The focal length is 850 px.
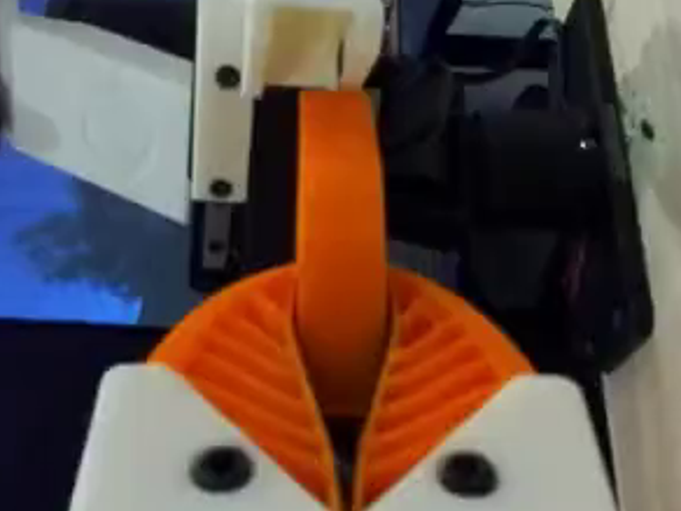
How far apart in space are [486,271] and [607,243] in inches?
3.57

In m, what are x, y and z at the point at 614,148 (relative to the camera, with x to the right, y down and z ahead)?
(0.133, -0.052, 0.414)

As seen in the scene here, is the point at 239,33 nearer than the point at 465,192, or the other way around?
the point at 239,33

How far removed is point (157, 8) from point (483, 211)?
7.22 inches

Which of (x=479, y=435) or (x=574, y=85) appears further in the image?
(x=574, y=85)

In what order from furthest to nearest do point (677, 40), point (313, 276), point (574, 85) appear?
point (574, 85) > point (677, 40) > point (313, 276)

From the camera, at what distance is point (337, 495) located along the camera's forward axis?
142 mm

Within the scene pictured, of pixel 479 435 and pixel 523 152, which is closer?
pixel 479 435

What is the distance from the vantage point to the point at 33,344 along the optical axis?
1.689 m

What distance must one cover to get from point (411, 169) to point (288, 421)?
23.4 cm

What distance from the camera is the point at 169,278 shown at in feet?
8.274

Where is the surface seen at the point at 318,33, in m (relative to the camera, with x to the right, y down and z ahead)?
(-0.006, -0.059, 0.226)

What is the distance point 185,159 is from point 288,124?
0.055m

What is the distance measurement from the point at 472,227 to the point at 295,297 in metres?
0.265

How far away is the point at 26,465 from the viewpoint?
1581mm

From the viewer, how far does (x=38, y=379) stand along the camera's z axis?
1658 mm

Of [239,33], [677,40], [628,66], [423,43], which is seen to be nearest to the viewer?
[239,33]

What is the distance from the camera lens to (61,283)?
8.175 feet

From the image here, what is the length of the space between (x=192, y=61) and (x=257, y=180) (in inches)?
3.19

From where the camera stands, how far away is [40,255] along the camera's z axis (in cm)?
251.4

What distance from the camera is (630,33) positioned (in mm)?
415

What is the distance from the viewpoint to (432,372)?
6.43 inches

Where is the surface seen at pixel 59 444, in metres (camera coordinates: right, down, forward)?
(-0.530, 0.357, 1.606)
